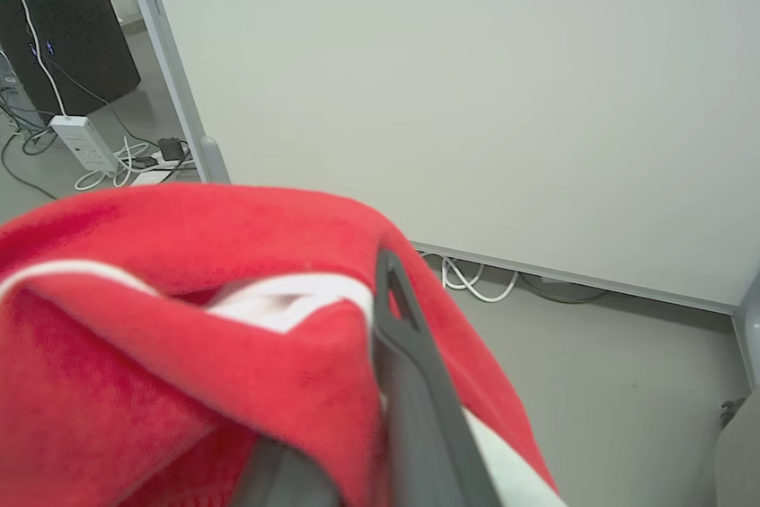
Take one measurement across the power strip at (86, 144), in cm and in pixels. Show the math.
Physical span ≈ 20.3 cm
Opposite edges: (64, 116), (110, 175)
Apparent span = √((110 − 64)² + (175 − 116)²) = 75 px
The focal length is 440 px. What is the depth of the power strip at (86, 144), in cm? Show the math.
Distance = focal length × physical span / apparent span = 440 × 20.3 / 75 = 119.1 cm
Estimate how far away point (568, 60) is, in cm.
53.3
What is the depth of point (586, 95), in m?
0.549
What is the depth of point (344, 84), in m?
0.682
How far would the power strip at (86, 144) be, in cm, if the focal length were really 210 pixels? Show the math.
Distance = focal length × physical span / apparent span = 210 × 20.3 / 75 = 56.8 cm
